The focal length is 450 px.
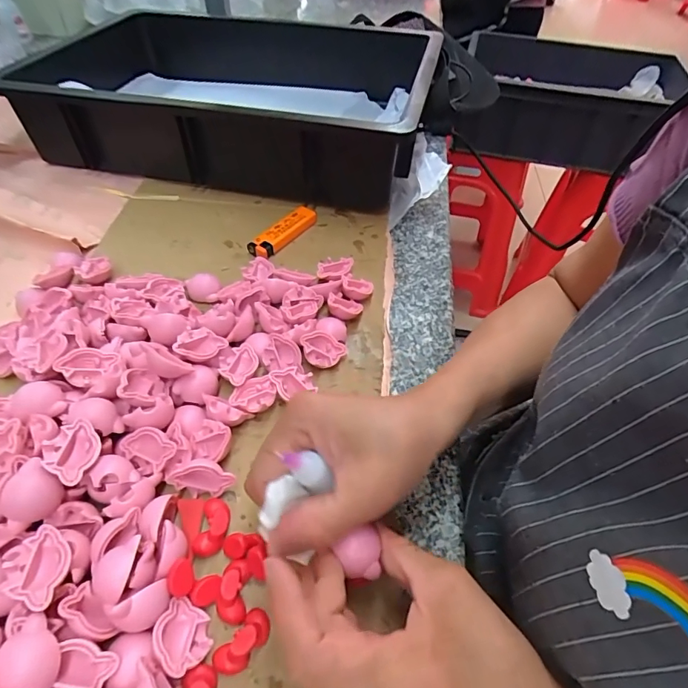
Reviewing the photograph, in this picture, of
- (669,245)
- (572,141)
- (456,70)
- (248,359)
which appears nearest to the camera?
(669,245)

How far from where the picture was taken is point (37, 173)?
49.6 cm

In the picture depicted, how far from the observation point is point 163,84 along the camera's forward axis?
2.160 feet

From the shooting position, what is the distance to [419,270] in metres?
0.446

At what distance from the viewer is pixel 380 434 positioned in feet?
0.750

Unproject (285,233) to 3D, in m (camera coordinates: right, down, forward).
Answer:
(-0.057, -0.108, 0.442)

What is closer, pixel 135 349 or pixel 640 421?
pixel 640 421

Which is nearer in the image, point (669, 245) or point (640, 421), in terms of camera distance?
point (640, 421)

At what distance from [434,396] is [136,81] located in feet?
2.058

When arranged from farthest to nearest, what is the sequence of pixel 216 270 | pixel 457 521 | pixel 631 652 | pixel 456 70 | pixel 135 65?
pixel 456 70, pixel 135 65, pixel 216 270, pixel 457 521, pixel 631 652

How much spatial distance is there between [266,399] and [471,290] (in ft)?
4.165

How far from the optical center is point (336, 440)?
0.224 meters

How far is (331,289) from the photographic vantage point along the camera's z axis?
0.385 metres

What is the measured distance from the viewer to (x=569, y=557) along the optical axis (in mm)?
193

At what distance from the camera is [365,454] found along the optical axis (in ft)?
0.731

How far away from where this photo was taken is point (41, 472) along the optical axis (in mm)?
242

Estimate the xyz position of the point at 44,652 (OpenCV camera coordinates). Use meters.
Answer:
(-0.135, 0.139, 0.205)

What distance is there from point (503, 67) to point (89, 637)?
158.2cm

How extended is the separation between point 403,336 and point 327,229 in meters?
0.158

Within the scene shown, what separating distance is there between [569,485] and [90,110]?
505 millimetres

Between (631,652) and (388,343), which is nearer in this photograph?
(631,652)

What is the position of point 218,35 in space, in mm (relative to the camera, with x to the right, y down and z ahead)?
(-177, -436, 641)

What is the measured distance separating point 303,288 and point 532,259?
4.140ft
